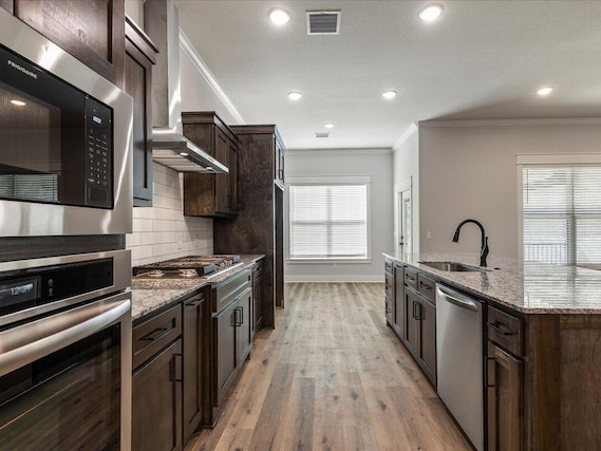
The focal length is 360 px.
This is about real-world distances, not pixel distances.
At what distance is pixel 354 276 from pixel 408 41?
531 centimetres

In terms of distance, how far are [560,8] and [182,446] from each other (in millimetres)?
3997

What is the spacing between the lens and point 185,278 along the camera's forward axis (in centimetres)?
227

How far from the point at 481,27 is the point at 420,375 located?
2995mm

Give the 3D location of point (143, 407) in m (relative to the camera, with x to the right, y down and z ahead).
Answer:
(-0.61, 0.71, 1.41)

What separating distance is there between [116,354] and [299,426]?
5.14 ft

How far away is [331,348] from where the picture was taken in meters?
3.69

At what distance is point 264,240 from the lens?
169 inches

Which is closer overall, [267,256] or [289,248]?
[267,256]

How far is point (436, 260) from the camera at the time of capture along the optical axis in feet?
11.9

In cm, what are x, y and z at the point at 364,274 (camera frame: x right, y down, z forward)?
(141, 106, 779)

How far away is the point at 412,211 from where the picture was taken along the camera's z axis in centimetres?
622

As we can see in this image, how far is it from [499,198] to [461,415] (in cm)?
450

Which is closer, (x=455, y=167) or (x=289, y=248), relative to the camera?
(x=455, y=167)

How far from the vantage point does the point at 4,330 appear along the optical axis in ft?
2.26

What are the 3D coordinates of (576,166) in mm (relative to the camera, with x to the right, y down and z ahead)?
(4393, -943, 5608)

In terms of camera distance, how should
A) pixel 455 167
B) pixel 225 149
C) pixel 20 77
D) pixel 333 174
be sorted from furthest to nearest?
pixel 333 174, pixel 455 167, pixel 225 149, pixel 20 77

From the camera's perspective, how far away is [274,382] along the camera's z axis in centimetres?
288

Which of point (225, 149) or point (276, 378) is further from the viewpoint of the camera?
point (225, 149)

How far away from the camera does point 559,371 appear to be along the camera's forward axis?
4.62 feet

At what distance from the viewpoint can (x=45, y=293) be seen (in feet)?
2.59

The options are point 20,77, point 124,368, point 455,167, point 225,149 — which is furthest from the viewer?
point 455,167

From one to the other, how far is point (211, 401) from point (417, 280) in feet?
5.99
